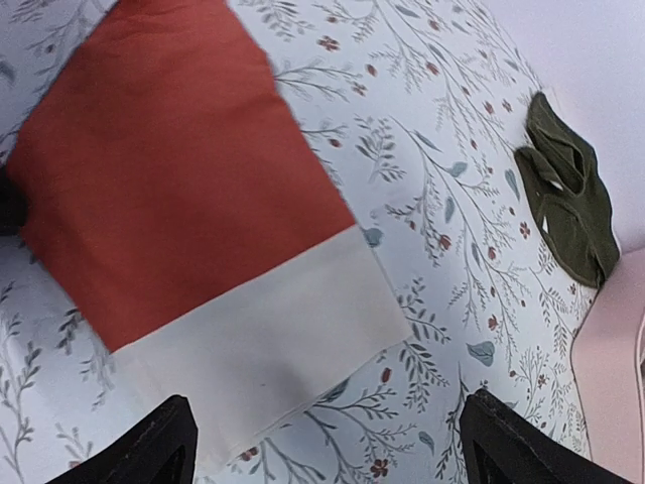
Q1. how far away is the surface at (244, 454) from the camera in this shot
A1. 6.1 inches

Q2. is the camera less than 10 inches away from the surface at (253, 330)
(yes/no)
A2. yes

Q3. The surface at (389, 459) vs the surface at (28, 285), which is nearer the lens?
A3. the surface at (28, 285)

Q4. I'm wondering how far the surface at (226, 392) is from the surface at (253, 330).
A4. 1.4 inches

